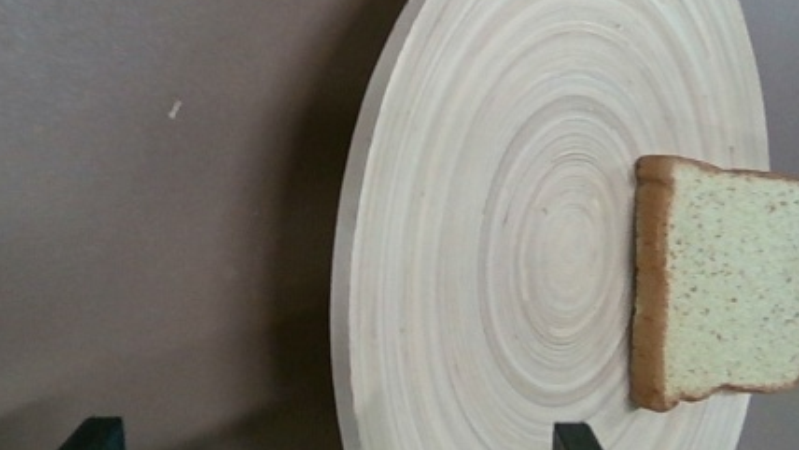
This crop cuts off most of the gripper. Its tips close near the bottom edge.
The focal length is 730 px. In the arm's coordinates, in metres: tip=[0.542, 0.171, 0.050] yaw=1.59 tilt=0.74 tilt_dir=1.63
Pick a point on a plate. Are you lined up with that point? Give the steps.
Plate: at (512, 232)
Going straight down, the gripper lands at: (205, 368)
Error right in the image ≈ 0.127 m
Error up in the image ≈ 0.027 m
Image right, in the arm's axes = (cos(yaw), sin(yaw)) = (cos(1.59), sin(1.59)) = (-0.019, 1.000)
Image up, in the arm's axes = (-sin(yaw), cos(yaw)) = (-1.000, -0.019)
Move = error right · image right + error up · image up = 0.127 · (-0.019, 1.000) + 0.027 · (-1.000, -0.019) = (-0.029, 0.126) m
New position = tip + move = (0.542, 0.171) + (-0.029, 0.126) = (0.513, 0.297) m
Length of the move = √((-0.029)² + 0.126²) = 0.129 m
Lined up (within 0.02 m)? 0.129 ≥ 0.02, so no
